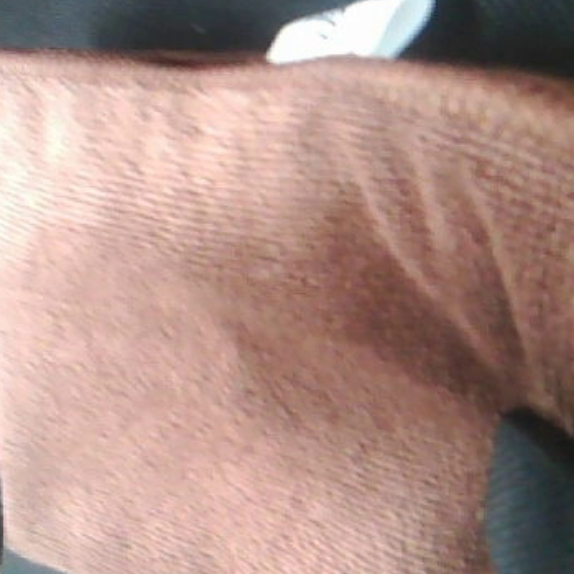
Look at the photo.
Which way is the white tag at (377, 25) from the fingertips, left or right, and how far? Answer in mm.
right by 21

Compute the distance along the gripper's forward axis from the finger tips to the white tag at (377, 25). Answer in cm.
3.0

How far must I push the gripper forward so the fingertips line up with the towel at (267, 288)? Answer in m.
0.031

